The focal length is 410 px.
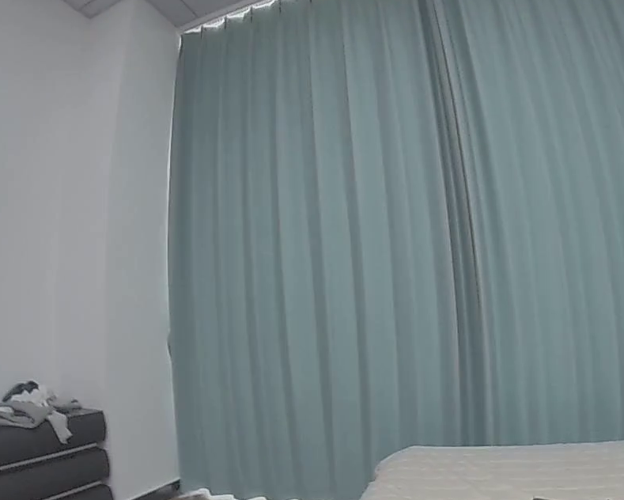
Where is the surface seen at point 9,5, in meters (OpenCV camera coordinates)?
(-1.663, -1.397, 1.824)

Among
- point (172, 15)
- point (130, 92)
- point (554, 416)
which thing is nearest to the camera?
point (554, 416)

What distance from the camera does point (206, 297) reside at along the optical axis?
7.115 feet

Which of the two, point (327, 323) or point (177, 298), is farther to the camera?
point (177, 298)

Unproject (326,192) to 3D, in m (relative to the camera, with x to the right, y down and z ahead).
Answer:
(0.068, -0.283, 2.022)

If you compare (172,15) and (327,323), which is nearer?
(327,323)

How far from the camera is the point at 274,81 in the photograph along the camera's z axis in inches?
89.68

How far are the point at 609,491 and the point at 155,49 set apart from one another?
3007 mm

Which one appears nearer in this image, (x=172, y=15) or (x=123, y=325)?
(x=123, y=325)

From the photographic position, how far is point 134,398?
1886 mm

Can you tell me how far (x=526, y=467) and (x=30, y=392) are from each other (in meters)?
2.053

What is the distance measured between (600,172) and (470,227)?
64.1 cm

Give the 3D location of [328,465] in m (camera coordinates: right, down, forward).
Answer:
(0.070, 1.007, 1.755)

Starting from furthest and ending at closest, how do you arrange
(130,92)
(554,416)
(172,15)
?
1. (172,15)
2. (130,92)
3. (554,416)

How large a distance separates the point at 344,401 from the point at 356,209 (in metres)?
0.904

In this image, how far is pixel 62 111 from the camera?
214.2 cm

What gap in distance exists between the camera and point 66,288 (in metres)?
1.948

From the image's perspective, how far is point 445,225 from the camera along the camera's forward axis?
5.779ft

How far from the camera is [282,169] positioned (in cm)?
214.3

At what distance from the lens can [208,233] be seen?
2.240m

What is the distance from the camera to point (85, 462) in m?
1.555

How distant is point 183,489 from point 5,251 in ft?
5.117

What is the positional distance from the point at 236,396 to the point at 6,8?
97.15 inches
